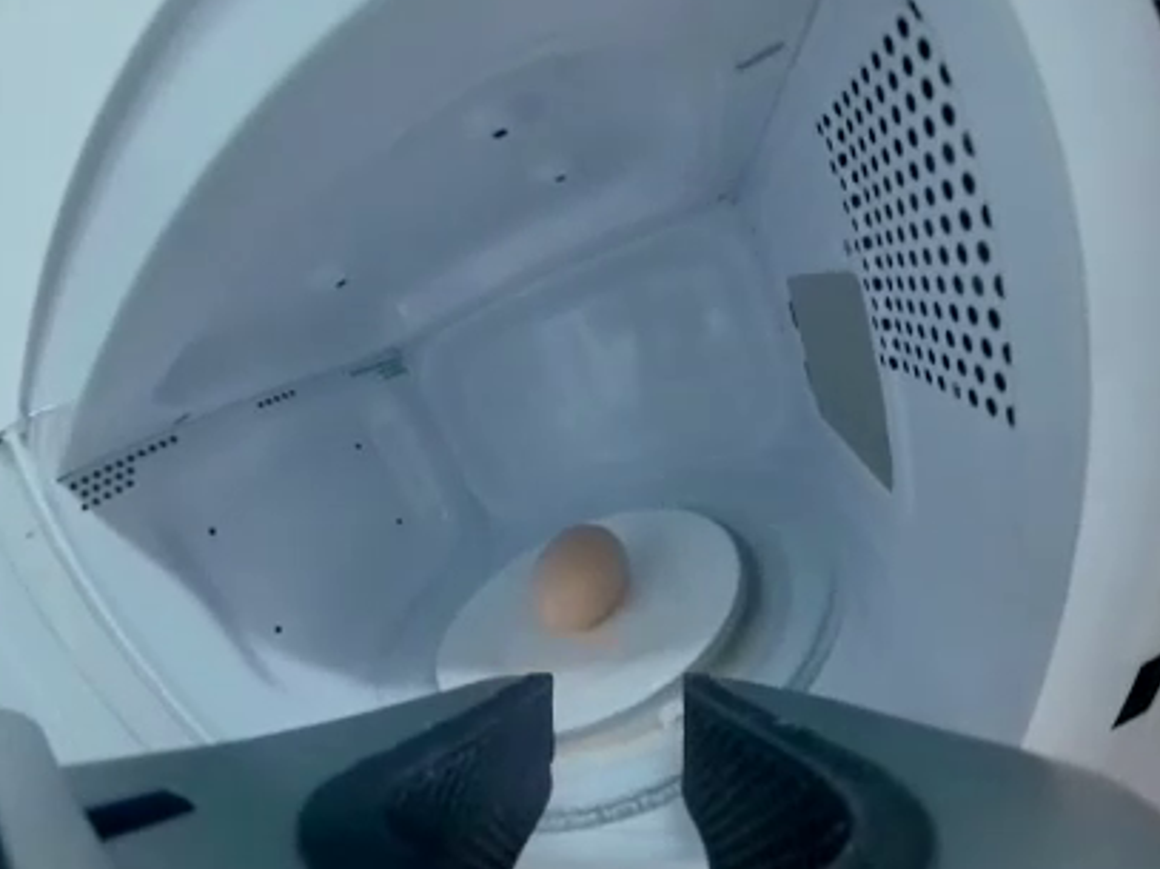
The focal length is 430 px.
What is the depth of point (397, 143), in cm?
10.2
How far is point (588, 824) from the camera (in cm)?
11.5
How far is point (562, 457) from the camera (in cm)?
33.2
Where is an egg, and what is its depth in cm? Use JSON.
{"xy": [577, 588], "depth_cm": 17.4}
